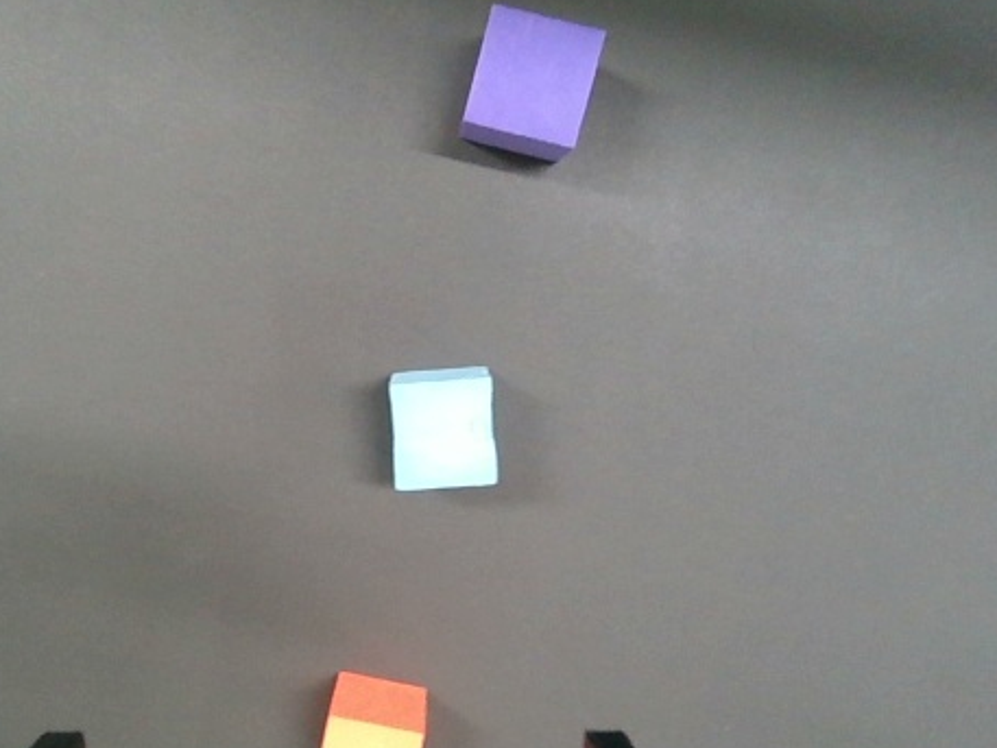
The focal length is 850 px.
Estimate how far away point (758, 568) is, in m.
0.544
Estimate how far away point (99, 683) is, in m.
0.590
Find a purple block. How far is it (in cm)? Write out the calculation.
Position in the image: (535, 68)
Edges: (477, 70), (587, 98)
Size in the image = sqrt((587 - 477)^2 + (98 - 70)^2) = 114 px
Real size: about 5.9 cm
Depth = focal length * real size / size in the image = 850 * 5.9 / 114 = 44.0 cm
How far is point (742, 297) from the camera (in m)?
0.511
